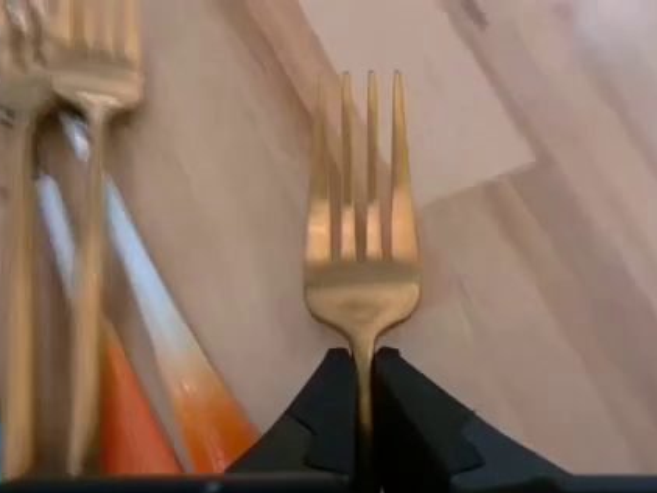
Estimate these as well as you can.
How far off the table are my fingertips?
About 1.5 centimeters

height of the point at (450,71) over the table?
About 0.0 centimeters

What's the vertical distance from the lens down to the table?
About 12.4 centimeters

